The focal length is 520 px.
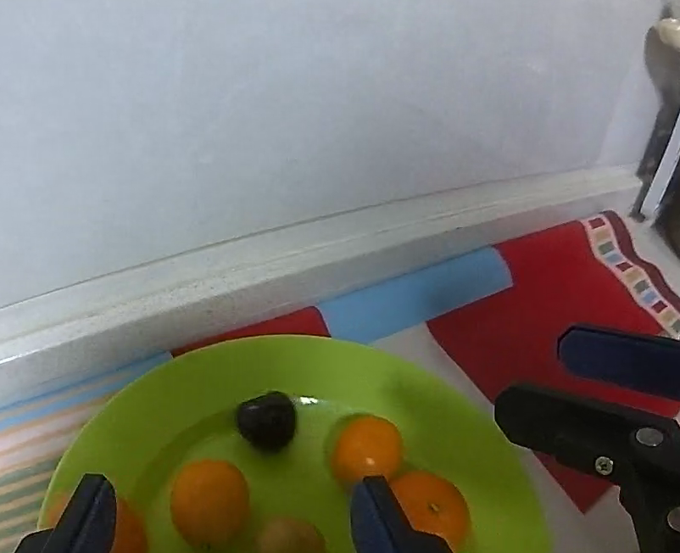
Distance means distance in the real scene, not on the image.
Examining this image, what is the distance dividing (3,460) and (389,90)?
264mm

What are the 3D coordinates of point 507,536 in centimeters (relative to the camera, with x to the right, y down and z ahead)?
(8.0, 11.0, 20.3)

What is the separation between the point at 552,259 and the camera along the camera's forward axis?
39.2 cm

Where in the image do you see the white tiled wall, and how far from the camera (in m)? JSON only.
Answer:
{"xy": [113, 116], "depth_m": 0.185}

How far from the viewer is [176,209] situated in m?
0.230

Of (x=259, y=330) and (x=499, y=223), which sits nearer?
(x=259, y=330)

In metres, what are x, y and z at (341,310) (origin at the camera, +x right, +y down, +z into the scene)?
(0.001, 0.019, 0.297)

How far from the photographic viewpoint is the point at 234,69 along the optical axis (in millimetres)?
205

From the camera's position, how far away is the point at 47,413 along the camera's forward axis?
0.211 meters

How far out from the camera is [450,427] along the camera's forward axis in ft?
0.803

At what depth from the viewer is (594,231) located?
43.8 centimetres

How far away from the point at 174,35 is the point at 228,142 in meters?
0.058

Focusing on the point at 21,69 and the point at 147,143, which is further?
the point at 147,143

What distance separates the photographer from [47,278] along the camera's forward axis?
20.7 cm

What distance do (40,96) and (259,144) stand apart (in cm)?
10.3

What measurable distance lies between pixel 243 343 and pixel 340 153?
110 mm

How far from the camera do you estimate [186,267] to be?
0.249 meters

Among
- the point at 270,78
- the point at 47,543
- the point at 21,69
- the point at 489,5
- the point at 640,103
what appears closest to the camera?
the point at 47,543
